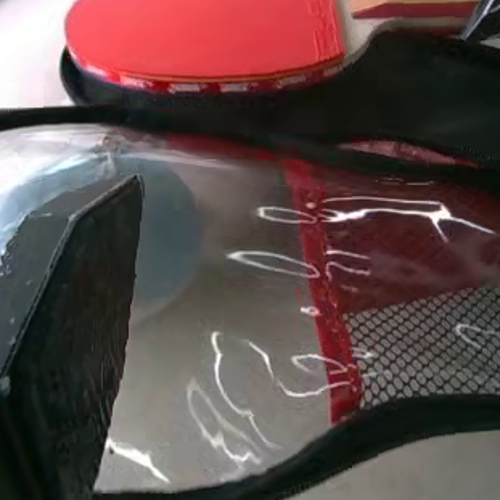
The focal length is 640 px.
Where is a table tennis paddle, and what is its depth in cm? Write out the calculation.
Location: (254, 23)
Endpoints: (66, 24), (463, 24)
Span in pixels = 463 - 66 = 397 px
Real span ≈ 20.2 cm
Distance from the camera = focal length × real span / span in pixels = 640 × 20.2 / 397 = 32.6 cm
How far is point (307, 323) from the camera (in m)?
0.25
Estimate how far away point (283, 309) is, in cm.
25.8
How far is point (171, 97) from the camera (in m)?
0.29
